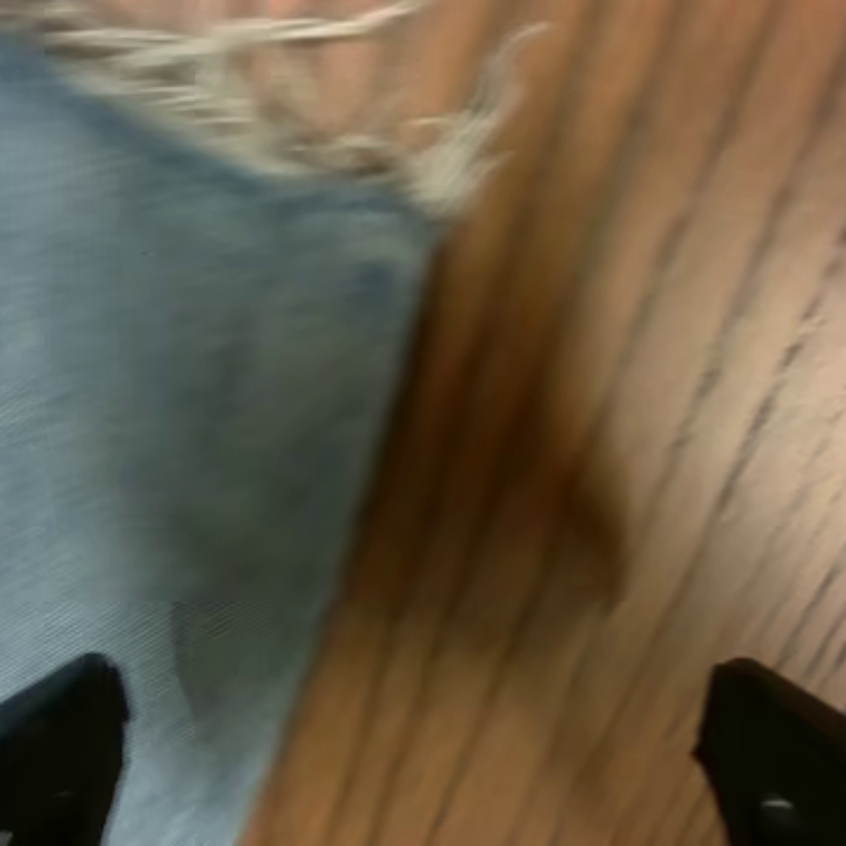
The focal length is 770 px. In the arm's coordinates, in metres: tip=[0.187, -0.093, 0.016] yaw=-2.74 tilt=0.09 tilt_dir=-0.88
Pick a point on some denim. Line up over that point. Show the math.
Denim: at (41, 330)
Going straight down, the gripper lands at: (417, 592)
Offset right in the image ≈ -0.054 m
Offset up in the image ≈ 0.040 m
Image right, in the arm's axes = (cos(yaw), sin(yaw)) = (cos(-2.74), sin(-2.74)) = (-0.920, -0.391)
Image up, in the arm's axes = (-sin(yaw), cos(yaw)) = (0.391, -0.920)
Move = offset right × image right + offset up × image up = -0.054 × (-0.920, -0.391) + 0.040 × (0.391, -0.920) = (0.065, -0.016) m
New position = tip + move = (0.187, -0.093) + (0.065, -0.016) = (0.252, -0.109) m
Length of the move = √(0.065² + (-0.016)²) = 0.067 m
Lined up to begin with (within 0.02 m)? 0.067 ≥ 0.02, so no
